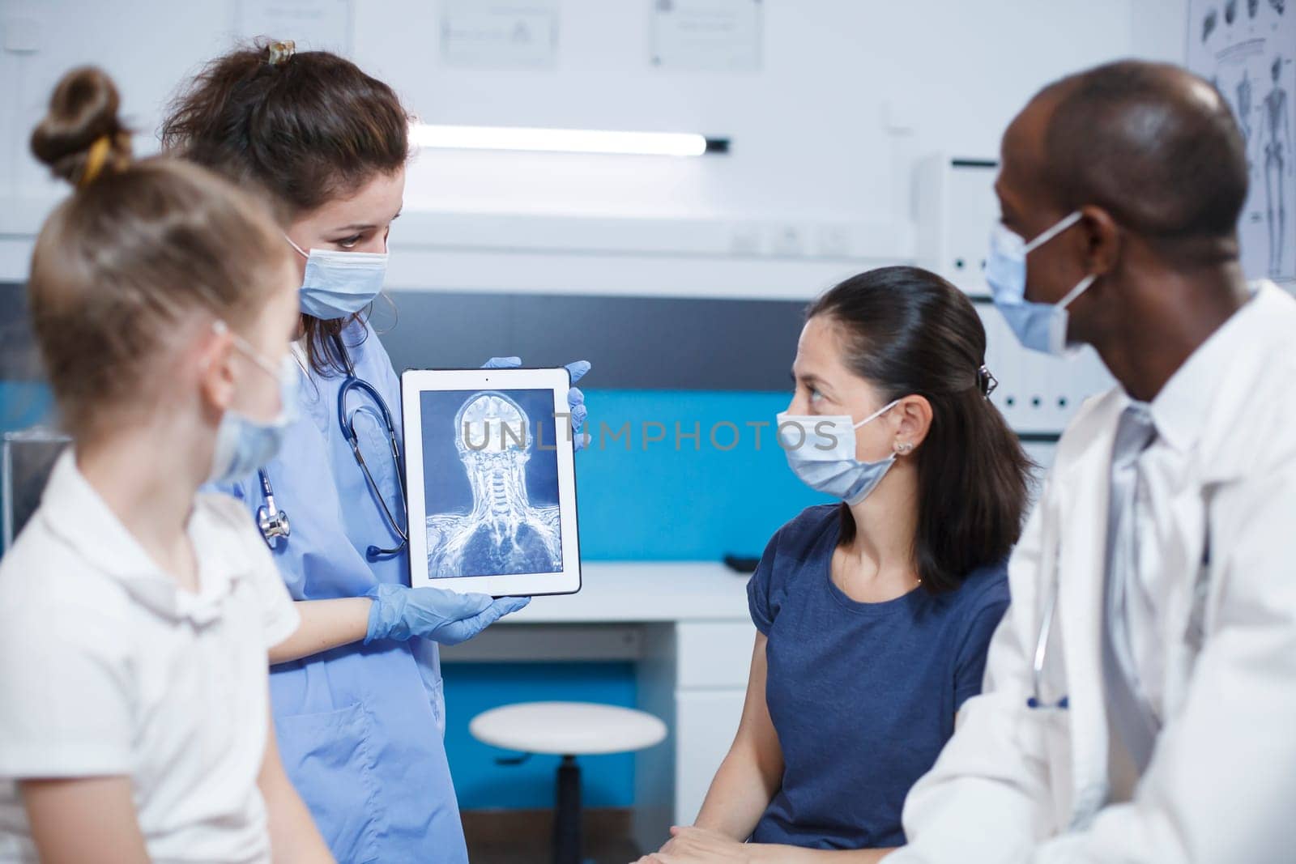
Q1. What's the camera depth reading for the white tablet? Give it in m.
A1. 2.04

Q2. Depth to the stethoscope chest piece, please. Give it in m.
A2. 1.73

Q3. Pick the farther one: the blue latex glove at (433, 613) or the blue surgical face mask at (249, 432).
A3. blue latex glove

